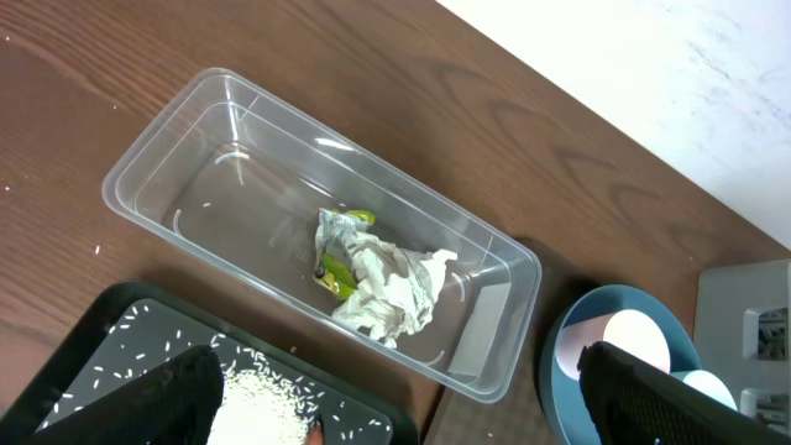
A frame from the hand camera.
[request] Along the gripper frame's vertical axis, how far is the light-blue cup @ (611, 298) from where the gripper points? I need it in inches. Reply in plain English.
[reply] The up/down offset of the light-blue cup @ (611, 298) from the tool axis, in gripper coordinates, is 7.7 inches down.
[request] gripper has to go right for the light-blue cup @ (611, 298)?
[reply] yes
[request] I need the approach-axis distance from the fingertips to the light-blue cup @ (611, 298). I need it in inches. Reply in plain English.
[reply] The gripper's remaining advance to be level with the light-blue cup @ (611, 298) is 11.4 inches.
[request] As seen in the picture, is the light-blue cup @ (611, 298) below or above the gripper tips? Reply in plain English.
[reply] In the picture, the light-blue cup @ (611, 298) is above the gripper tips.
